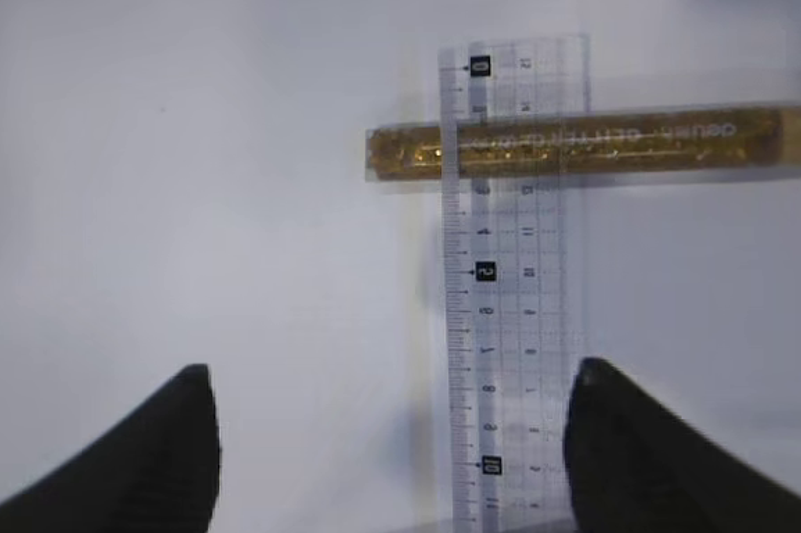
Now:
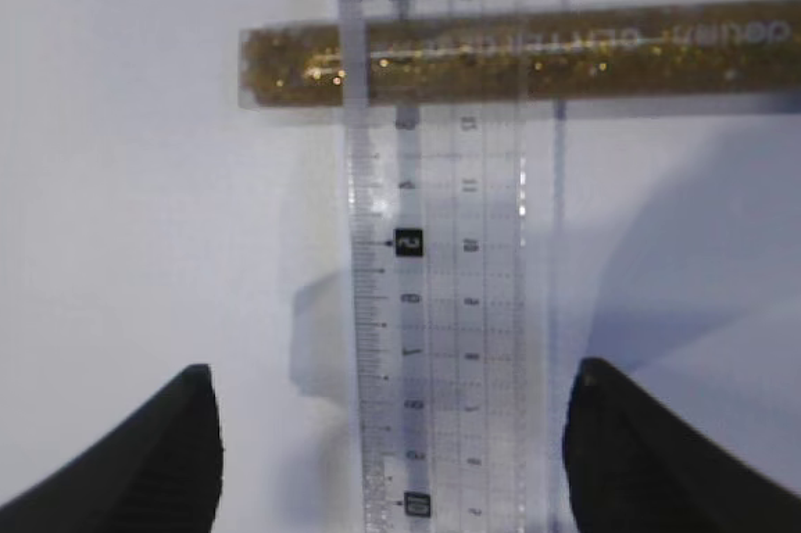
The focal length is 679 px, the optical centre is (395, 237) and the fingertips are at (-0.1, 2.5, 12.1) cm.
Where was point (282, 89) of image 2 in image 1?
[398, 168]
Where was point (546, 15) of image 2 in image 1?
[577, 120]
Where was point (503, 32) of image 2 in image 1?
[549, 131]
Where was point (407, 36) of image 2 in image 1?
[484, 133]
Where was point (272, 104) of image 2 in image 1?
[389, 179]
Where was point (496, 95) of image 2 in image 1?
[545, 171]
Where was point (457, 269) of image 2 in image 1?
[519, 289]
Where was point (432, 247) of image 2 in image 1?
[502, 274]
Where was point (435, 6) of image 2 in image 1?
[504, 114]
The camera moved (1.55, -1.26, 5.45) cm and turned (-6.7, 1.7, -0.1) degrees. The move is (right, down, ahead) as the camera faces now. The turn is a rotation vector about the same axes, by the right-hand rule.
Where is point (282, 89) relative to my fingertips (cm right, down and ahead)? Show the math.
Match in image 1: (398, 168)
Lens distortion: small
Corrected for the turn = (398, 168) rotated by (6.7, -1.7, 0.1) degrees = (378, 86)
Shift in x = 378 - 282 = 96 px
Pixels from centre = 378 - 395 = -17 px
Depth = (focal length * move right - pixels from centre * move ahead) / shift = (679 * 1.55 - (-17) * 5.45) / 96 = (1052.45 - (-92.65)) / 96 = 1145.1 / 96 = 11.9 cm
Right of the camera = (x - centre x) * depth / focal length = (282 - 395) * 11.9 / 679 = -2.0 cm
Down from the camera = (y - centre y) * depth / focal length = (89 - 237) * 11.9 / 679 = -2.6 cm
From the fingertips = (right, down, depth) - fingertips = (-2.0, -2.6, 11.9) - (-0.1, 2.5, 12.1) = (-1.9, -5.1, -0.2) cm
Is that point where the fingertips would close? no
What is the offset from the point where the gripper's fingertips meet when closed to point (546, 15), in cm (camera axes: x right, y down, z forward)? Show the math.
Match in image 1: (577, 120)
Lens distortion: small, but the shift is too small to rely on once the turn is undone
Depth by eye ~ 11.2 cm
Right of the camera = (x - centre x) * depth / focal length = (546 - 395) * 11.2 / 679 = 2.5 cm
Down from the camera = (y - centre y) * depth / focal length = (15 - 237) * 11.2 / 679 = -3.7 cm
From the fingertips = (right, down, depth) - fingertips = (2.5, -3.7, 11.2) - (-0.1, 2.5, 12.1) = (2.6, -6.2, -0.9) cm
Is that point where the fingertips would close? no
